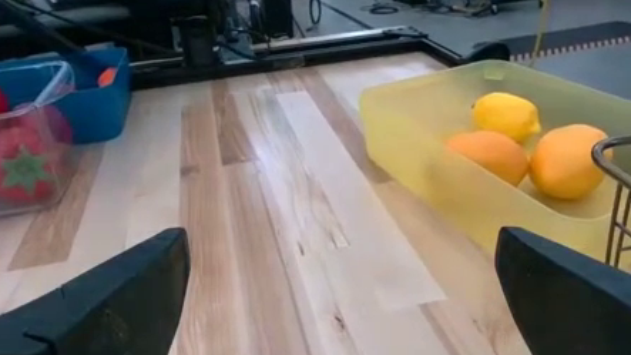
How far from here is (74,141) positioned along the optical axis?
54.2 centimetres

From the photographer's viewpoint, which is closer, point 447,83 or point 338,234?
point 338,234

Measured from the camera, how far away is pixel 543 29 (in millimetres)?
3606

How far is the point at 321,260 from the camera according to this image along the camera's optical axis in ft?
1.13

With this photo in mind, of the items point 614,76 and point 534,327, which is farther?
point 614,76

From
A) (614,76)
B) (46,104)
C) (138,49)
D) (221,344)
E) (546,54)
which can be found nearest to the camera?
(221,344)

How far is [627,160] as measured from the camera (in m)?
0.41

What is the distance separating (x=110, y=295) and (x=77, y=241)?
0.35m

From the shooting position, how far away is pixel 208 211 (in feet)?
1.34

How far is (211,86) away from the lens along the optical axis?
71.0 cm

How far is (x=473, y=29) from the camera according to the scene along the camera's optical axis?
397.1 centimetres

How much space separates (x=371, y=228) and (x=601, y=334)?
29.9 cm

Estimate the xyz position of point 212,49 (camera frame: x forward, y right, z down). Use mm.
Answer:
(718, -161, -201)

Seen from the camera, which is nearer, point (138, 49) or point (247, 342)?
point (247, 342)

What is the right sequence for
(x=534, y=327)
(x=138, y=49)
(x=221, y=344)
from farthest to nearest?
(x=138, y=49), (x=221, y=344), (x=534, y=327)

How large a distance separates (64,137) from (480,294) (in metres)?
0.43

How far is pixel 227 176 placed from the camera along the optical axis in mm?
461

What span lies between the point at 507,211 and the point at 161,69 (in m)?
0.60

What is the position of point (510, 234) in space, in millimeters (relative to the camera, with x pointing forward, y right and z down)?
(103, 43, 13)

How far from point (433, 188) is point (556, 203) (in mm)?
105

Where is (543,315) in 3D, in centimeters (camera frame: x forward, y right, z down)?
(9.0, 4.4, 2.7)

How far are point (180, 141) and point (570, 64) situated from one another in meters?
3.34

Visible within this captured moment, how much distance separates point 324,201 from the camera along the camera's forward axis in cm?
41.3
